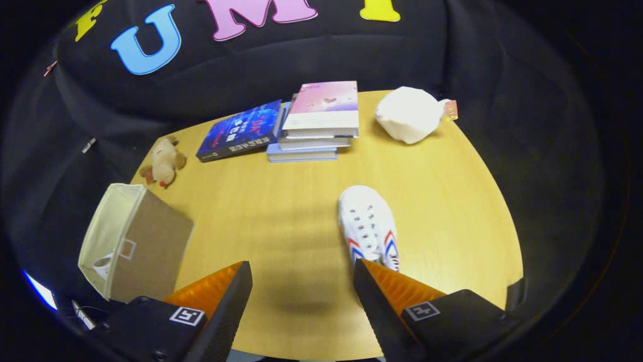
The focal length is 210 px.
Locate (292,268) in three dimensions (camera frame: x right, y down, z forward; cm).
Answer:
(-4.4, 16.4, 30.9)

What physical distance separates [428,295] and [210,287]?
0.12 metres

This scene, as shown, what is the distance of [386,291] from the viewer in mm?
95

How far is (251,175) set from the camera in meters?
0.48

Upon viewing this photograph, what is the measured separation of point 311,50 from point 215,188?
595 millimetres

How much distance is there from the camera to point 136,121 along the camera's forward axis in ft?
2.23

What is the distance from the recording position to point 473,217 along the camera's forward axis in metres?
0.30

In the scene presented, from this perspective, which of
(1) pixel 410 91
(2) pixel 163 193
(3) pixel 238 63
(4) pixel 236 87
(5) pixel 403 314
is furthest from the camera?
(4) pixel 236 87

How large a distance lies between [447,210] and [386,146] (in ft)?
0.74

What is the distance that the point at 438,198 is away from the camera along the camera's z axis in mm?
348

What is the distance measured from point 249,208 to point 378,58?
2.348 feet

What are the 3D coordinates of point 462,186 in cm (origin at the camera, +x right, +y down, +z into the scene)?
(29.0, 1.3, 35.3)

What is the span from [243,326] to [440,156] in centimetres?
55.2

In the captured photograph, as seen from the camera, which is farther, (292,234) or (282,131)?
(282,131)

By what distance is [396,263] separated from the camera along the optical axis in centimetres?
23.8

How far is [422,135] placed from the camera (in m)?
0.42

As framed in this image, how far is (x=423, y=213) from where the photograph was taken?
0.33m

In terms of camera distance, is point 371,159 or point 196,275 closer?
point 196,275

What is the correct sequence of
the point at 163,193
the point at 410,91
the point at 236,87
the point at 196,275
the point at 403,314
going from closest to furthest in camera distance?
the point at 403,314 → the point at 196,275 → the point at 410,91 → the point at 163,193 → the point at 236,87

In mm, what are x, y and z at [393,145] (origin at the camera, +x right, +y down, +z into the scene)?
(172, -95, 469)

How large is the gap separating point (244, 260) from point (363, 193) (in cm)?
25.0

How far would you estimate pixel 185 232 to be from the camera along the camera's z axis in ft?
1.22

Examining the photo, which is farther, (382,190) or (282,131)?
(282,131)
